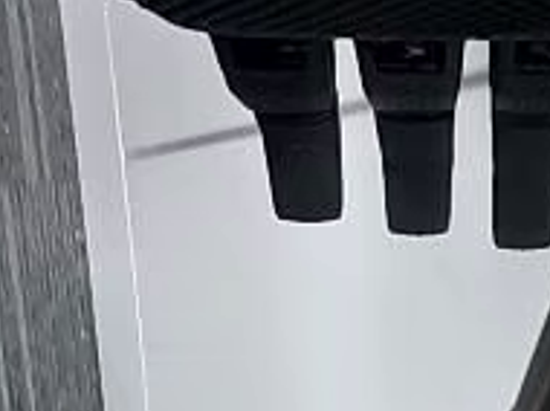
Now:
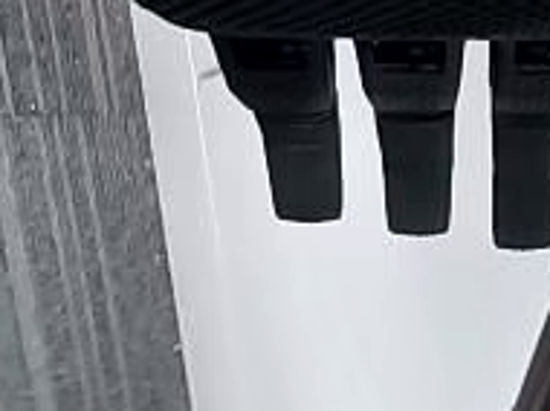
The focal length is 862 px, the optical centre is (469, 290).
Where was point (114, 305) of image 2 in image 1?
[32, 385]
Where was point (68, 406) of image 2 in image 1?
out of view
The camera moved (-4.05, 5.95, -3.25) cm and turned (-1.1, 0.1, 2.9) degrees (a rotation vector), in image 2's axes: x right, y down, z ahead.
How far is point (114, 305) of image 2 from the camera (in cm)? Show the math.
Match in image 1: (32, 385)
Lens distortion: small
Without the rotation = (32, 385) rotated by (1.1, -0.1, -2.9) degrees = (36, 390)
Shift in y = 390 - 305 = 85 px
Pixels from centre = 390 - 290 = 100 px
Depth = (focal length × move down - pixels from centre × move ahead) / shift = (862 × 5.95 - 100 × (-3.25)) / 85 = (5128.9 - (-325)) / 85 = 5453.9 / 85 = 64.2 cm
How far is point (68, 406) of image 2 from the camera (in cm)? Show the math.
Match in image 1: out of view, so can't triangulate
Depth ≈ 62.1 cm
